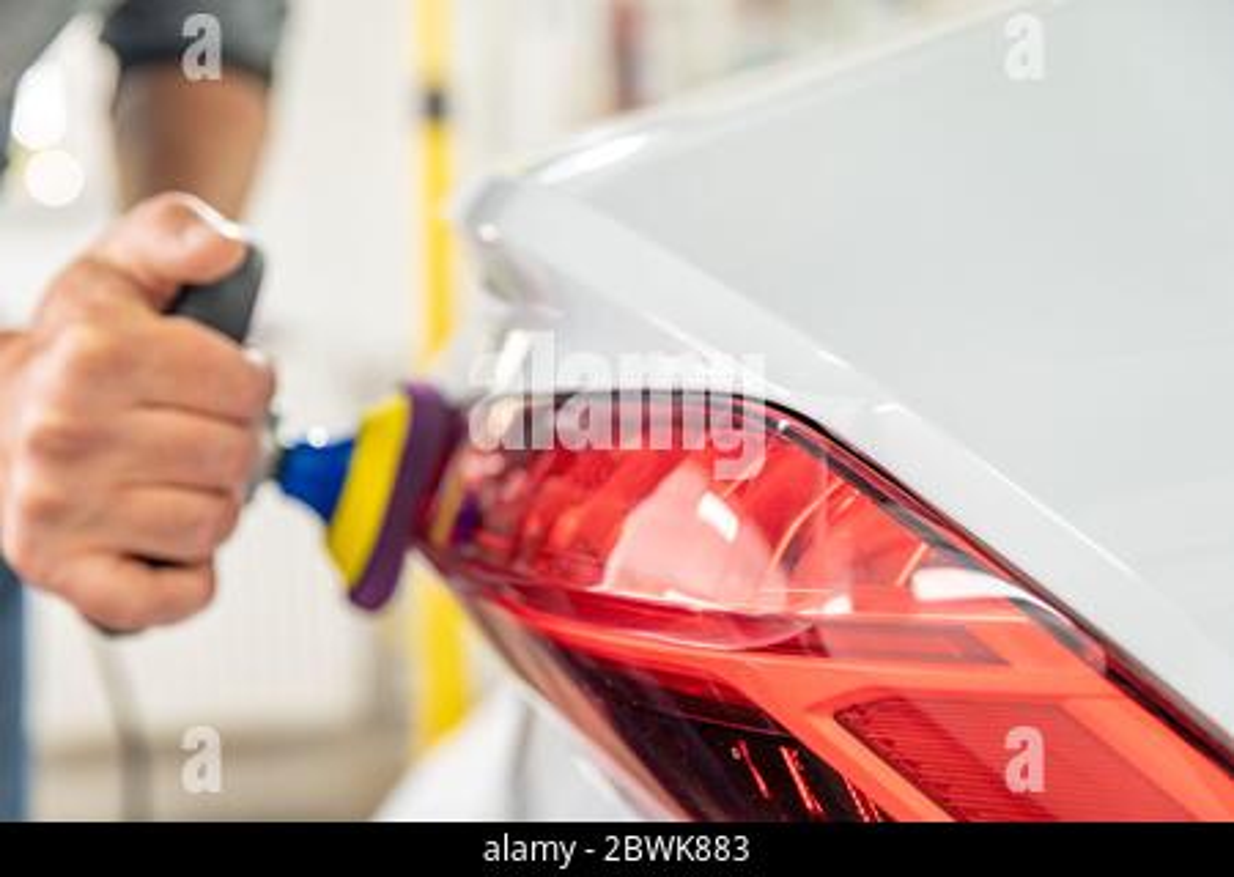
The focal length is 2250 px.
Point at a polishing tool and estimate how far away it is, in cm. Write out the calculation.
Location: (346, 467)
Endpoints: (226, 278), (407, 549)
Size in the image = √((407 - 226)² + (549 - 278)²) = 326 px
Physical size ≈ 9.3 cm
Depth = focal length × physical size / size in the image = 2250 × 9.3 / 326 = 64.2 cm
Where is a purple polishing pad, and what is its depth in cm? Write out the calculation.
Location: (407, 494)
Endpoints: (371, 609), (440, 396)
Size in the image = √((440 - 371)² + (609 - 396)²) = 224 px
Physical size ≈ 6.4 cm
Depth = focal length × physical size / size in the image = 2250 × 6.4 / 224 = 64.3 cm
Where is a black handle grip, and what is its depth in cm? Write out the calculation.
Location: (218, 316)
Endpoints: (105, 634), (248, 245)
Size in the image = √((248 - 105)² + (634 - 245)²) = 414 px
Physical size ≈ 11.3 cm
Depth = focal length × physical size / size in the image = 2250 × 11.3 / 414 = 61.4 cm
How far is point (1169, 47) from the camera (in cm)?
55.1
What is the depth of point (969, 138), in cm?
54.1
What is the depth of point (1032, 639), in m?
0.493
